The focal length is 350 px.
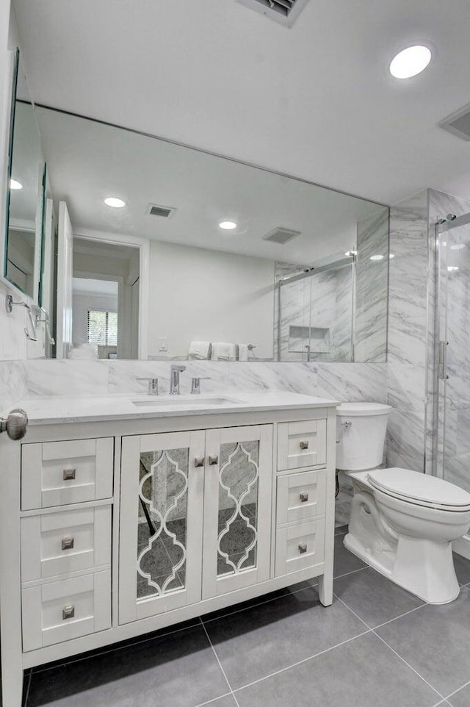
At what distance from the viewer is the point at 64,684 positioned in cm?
112

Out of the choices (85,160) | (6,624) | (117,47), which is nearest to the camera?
(6,624)

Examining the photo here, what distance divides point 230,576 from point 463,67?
2137mm

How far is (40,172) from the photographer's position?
4.83 ft

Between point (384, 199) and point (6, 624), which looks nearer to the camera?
point (6, 624)

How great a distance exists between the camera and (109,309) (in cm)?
167

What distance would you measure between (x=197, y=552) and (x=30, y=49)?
1929mm

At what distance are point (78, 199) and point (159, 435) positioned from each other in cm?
121

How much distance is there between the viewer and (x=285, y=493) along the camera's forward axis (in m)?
1.40

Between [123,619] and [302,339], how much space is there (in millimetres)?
1657

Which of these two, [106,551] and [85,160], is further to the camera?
[85,160]

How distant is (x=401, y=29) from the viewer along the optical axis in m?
1.19

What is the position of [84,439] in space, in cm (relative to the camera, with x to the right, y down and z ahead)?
(-47, 27, 106)

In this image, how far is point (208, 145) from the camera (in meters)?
1.82

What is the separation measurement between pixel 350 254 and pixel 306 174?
63 cm

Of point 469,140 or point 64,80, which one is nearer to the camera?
point 64,80

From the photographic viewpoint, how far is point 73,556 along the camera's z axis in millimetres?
1054

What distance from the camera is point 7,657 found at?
100cm

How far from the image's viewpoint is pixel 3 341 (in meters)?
1.04

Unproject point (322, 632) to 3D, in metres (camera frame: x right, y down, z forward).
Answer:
(0.34, 1.10, 1.37)

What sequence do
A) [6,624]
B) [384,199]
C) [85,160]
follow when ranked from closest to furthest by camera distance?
1. [6,624]
2. [85,160]
3. [384,199]

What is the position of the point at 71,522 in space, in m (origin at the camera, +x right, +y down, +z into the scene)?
(-0.50, 0.51, 1.05)

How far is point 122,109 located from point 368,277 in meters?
1.79
